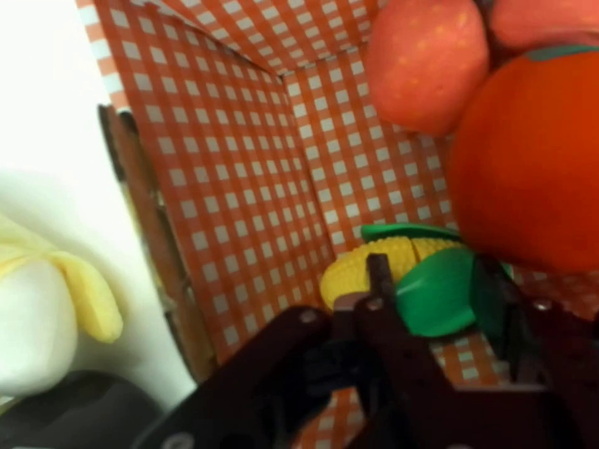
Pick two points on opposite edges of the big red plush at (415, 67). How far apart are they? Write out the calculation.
Physical size ≈ 4.5 cm
Edge pixels: (365, 67), (488, 67)
Size in the image = 488 - 365 = 123 px
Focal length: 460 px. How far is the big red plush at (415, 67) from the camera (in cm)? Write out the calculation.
Distance from the camera = focal length × physical size / size in the image = 460 × 4.5 / 123 = 16.8 cm
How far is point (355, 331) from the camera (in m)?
0.122
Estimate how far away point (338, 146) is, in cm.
21.6
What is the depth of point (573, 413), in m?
0.079
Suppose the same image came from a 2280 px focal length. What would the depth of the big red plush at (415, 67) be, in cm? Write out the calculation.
Distance from the camera = focal length × physical size / size in the image = 2280 × 4.5 / 123 = 83.4 cm
